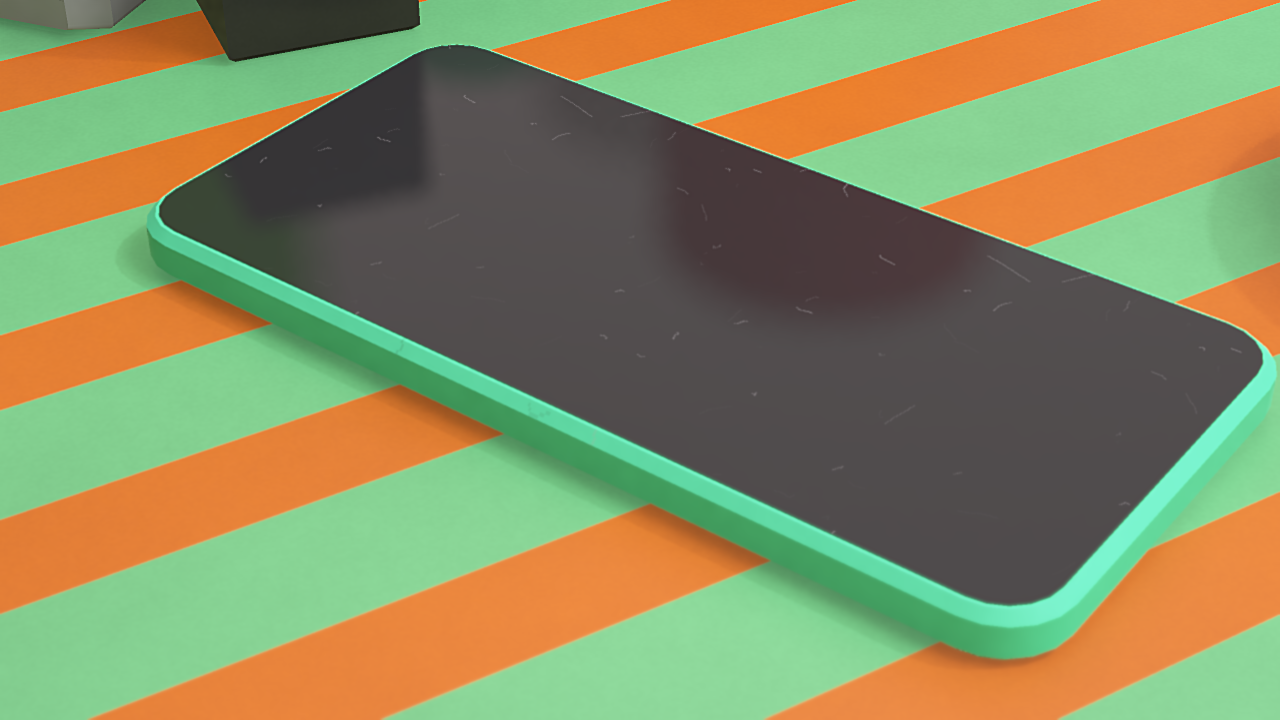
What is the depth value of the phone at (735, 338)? 311 mm.
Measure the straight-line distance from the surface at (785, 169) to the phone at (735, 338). 46 mm.
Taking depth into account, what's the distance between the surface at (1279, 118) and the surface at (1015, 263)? 77 mm.
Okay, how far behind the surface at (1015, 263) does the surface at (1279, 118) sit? 51 mm.
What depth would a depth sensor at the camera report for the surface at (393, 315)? 315 mm.
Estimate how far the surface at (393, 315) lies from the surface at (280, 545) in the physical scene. 42 mm.
